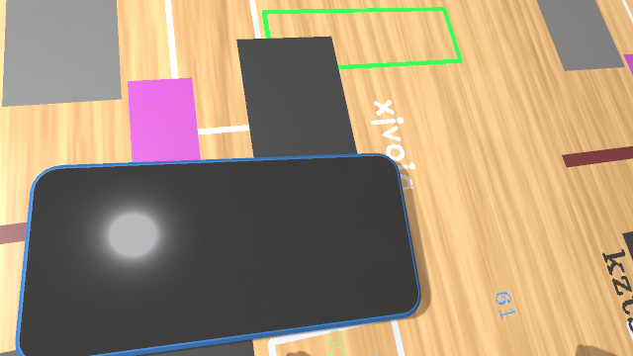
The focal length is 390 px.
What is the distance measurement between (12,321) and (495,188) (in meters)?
0.202

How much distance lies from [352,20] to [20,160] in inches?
6.32

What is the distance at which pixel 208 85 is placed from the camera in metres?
0.173

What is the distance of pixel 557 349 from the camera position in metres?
0.168

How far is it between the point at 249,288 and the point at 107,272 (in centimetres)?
5.0

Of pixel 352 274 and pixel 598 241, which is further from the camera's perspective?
pixel 598 241

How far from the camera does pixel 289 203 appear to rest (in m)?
0.156

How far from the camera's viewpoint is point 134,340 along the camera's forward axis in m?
0.131

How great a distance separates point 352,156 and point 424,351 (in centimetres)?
8.5

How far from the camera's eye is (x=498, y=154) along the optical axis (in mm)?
192

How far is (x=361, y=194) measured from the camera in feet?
0.534

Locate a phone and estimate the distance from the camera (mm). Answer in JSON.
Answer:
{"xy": [212, 252], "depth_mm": 144}

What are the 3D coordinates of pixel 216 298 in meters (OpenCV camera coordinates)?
(-0.036, 0.043, 0.140)

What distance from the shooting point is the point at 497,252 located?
0.176 m

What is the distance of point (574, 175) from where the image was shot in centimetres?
19.7

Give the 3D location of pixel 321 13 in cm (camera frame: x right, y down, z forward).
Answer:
(0.3, -8.4, 19.7)

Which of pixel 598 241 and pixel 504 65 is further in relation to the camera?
pixel 504 65
